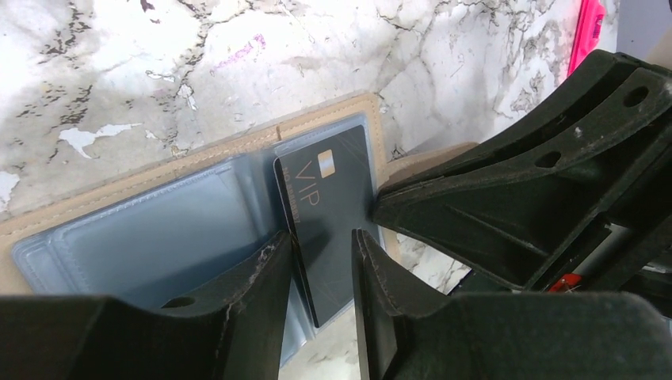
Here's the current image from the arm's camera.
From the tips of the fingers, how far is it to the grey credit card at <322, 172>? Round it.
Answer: 3cm.
